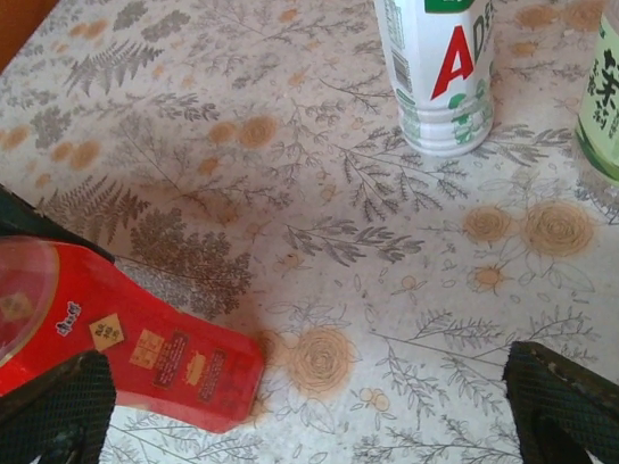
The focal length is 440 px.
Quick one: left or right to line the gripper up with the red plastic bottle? left
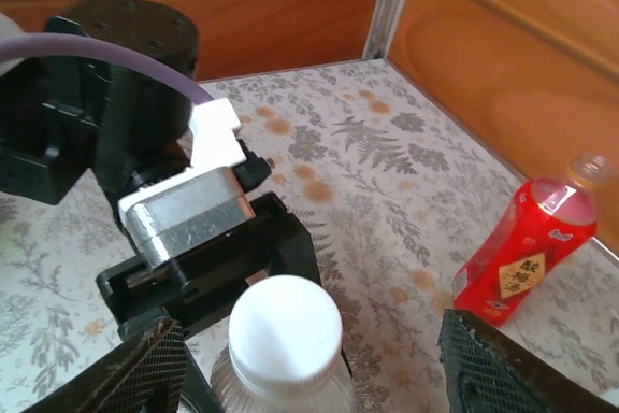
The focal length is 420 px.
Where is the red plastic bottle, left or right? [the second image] right
